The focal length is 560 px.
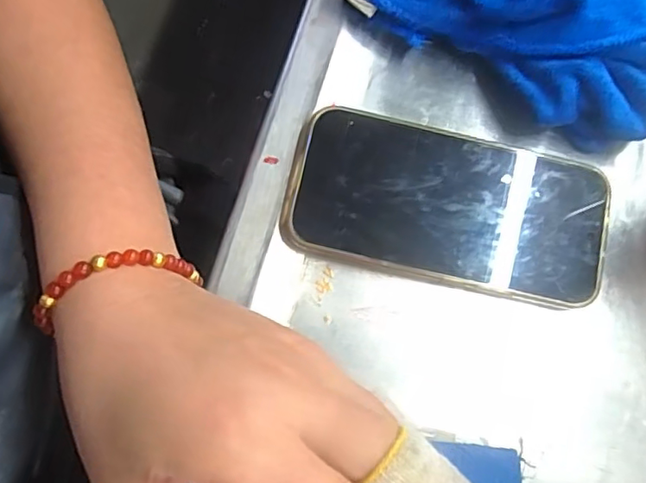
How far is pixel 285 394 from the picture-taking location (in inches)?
6.83

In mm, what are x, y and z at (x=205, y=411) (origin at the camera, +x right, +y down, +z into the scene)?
(-34, 49, 162)

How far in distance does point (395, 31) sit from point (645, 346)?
0.211 meters

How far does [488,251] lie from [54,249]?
0.641 ft

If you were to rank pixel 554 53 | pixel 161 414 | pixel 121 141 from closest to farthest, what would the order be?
pixel 161 414 → pixel 121 141 → pixel 554 53

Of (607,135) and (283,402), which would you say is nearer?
(283,402)

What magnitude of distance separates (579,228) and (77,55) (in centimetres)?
25.8

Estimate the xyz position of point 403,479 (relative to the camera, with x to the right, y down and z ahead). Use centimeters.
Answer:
(2.4, 7.1, 16.6)

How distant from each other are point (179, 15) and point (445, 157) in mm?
936

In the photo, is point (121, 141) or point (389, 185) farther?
point (389, 185)

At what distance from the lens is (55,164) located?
23.1 centimetres

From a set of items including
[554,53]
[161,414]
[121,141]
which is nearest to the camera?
[161,414]

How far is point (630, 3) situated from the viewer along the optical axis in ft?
0.890

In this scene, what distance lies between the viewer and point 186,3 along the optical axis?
3.536 ft

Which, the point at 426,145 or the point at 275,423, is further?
the point at 426,145

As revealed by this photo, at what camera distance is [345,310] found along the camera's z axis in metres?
0.286

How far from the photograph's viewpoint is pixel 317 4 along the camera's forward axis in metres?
0.312

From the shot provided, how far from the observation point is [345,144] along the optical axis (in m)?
0.290

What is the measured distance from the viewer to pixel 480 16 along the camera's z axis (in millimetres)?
286

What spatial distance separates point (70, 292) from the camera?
20.5cm

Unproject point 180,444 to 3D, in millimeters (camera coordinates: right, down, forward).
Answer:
(-41, 59, 162)

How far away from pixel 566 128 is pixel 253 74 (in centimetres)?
85.1
